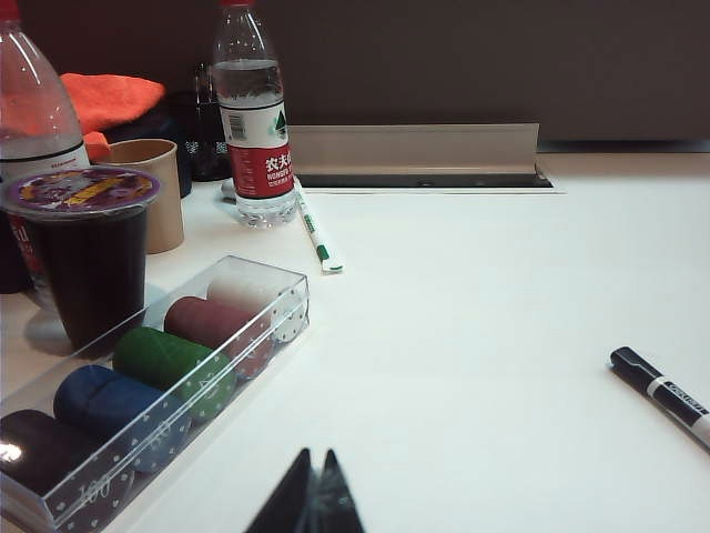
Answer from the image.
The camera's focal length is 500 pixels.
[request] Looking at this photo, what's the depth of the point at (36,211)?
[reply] Approximately 0.295 m
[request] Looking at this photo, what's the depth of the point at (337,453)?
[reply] Approximately 0.279 m
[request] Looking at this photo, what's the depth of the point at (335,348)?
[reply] Approximately 0.359 m
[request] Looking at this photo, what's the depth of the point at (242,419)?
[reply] Approximately 0.302 m
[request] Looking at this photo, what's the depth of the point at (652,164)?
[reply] Approximately 0.681 m
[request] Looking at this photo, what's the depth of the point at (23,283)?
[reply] Approximately 0.432 m
